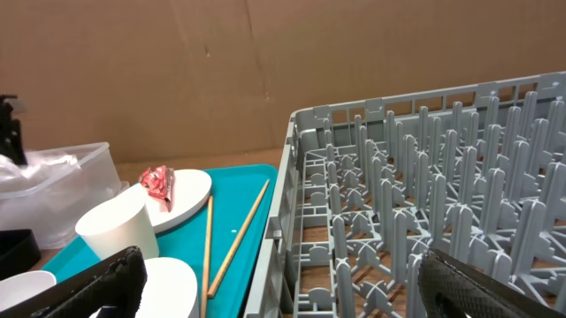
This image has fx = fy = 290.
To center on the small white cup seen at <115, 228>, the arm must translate left.
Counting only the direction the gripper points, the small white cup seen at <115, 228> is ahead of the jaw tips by 7.0 inches.
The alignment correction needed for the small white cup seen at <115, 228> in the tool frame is 7.2 inches left and 5.1 inches down.
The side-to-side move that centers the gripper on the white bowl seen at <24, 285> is 11.7 inches left.
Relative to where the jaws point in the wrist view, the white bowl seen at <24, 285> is 7.9 inches down.
